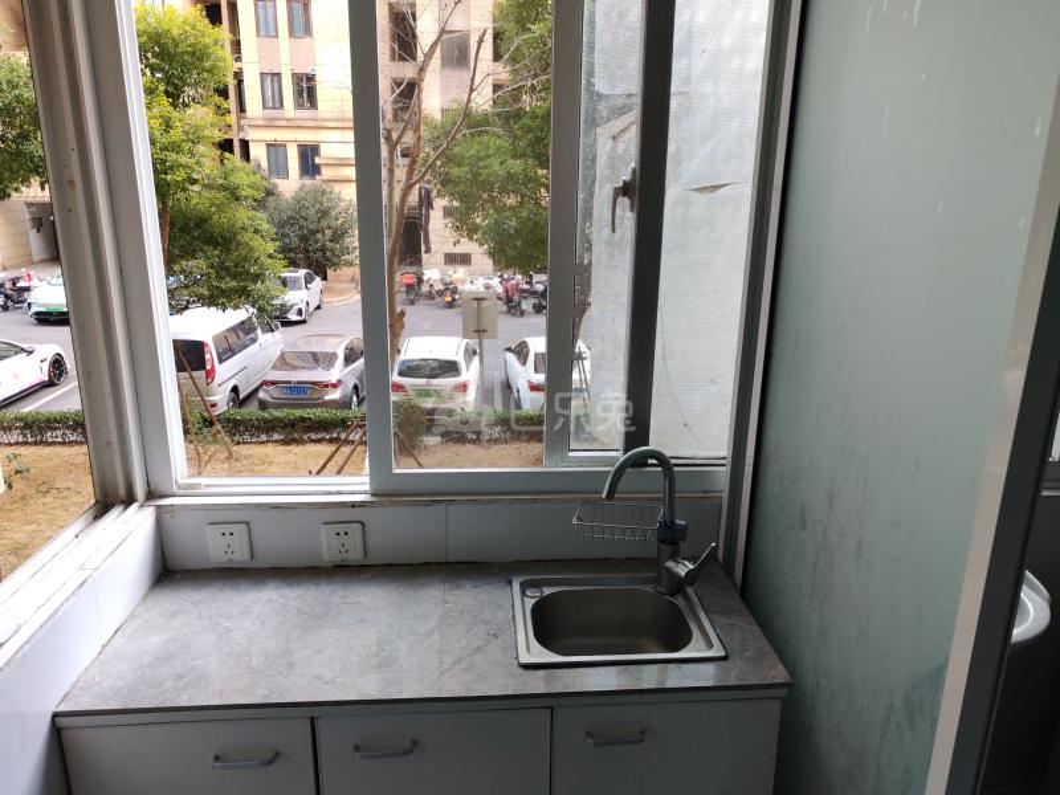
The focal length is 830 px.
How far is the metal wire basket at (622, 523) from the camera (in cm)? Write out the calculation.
Endpoints: (573, 517), (659, 523)
True size ≈ 18.3 cm
Size in pixels = sqrt((659 - 573)^2 + (523 - 517)^2) = 86 px
Distance = focal length * true size / size in pixels = 830 * 18.3 / 86 = 176.6 cm
